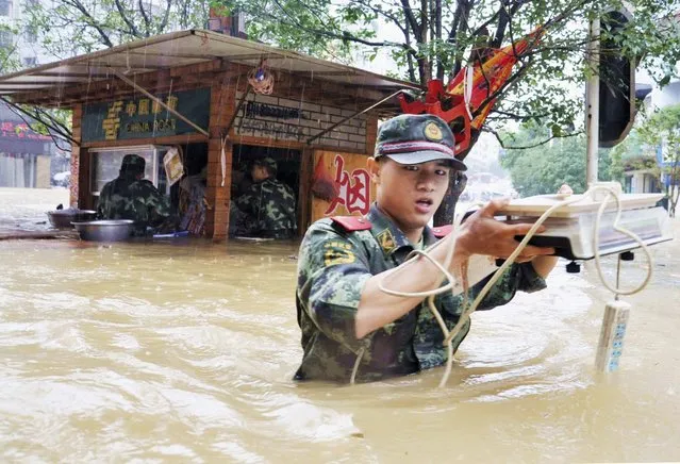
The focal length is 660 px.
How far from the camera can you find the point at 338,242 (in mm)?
2359

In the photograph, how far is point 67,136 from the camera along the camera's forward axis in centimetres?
1462

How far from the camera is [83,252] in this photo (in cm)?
877

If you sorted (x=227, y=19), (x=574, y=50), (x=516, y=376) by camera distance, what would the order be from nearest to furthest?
(x=516, y=376)
(x=574, y=50)
(x=227, y=19)

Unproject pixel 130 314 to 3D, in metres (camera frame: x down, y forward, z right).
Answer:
(0.62, 4.91, -1.56)

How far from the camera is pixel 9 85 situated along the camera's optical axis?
12.0 m

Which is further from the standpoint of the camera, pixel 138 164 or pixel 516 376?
pixel 138 164

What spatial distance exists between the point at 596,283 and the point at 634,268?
1721 mm

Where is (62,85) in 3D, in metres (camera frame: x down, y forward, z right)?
(-2.77, 12.47, -5.26)

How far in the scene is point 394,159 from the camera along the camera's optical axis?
7.79 ft

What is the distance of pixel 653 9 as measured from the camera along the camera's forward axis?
320 inches

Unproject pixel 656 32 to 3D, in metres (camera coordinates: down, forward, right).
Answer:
(-2.37, 7.81, 3.75)

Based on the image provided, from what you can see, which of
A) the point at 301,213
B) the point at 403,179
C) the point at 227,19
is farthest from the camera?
the point at 301,213

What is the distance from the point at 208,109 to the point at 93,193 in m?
4.86

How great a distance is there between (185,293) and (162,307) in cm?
69

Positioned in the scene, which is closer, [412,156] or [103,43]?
[412,156]

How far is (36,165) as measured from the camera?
42281 millimetres

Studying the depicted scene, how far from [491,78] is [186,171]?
6.85 metres

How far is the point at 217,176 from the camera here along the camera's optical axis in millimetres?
10672

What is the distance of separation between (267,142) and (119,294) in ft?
19.7

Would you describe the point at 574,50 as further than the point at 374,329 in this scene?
Yes

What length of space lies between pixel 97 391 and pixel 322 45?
9.26 m

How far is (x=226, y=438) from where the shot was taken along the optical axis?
2201 millimetres
